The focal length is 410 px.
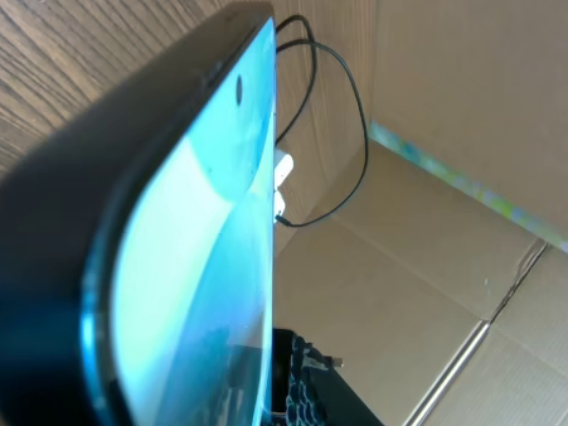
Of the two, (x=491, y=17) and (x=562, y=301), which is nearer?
(x=491, y=17)

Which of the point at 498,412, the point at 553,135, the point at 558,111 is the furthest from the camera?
the point at 498,412

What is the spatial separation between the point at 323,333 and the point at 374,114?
49.9 centimetres

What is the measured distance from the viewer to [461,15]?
55.2cm

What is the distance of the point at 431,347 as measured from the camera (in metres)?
0.882

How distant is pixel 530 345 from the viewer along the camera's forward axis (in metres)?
0.861

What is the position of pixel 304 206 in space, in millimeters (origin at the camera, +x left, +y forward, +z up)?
(-42, 912, 15)

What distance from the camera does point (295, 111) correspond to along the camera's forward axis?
59.4 cm

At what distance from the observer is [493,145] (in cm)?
75.5

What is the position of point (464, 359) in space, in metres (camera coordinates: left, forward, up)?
(-0.370, 0.869, -0.303)

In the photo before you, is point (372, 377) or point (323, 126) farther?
point (372, 377)

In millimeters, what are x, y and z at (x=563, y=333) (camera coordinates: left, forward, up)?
(-560, 860, -242)

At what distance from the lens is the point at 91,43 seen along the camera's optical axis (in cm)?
26.9

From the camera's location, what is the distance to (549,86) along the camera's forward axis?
567 mm

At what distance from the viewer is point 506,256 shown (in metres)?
0.911

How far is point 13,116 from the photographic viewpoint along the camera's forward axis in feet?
0.821

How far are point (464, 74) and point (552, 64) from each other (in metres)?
0.126

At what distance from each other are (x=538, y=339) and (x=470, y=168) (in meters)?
0.372

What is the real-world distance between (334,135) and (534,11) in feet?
1.230

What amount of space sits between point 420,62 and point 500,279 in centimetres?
50.2

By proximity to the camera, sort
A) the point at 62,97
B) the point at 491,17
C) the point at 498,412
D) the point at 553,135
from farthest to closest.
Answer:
the point at 498,412 → the point at 553,135 → the point at 491,17 → the point at 62,97

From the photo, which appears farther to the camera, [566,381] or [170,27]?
[566,381]

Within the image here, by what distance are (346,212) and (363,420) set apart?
936 millimetres
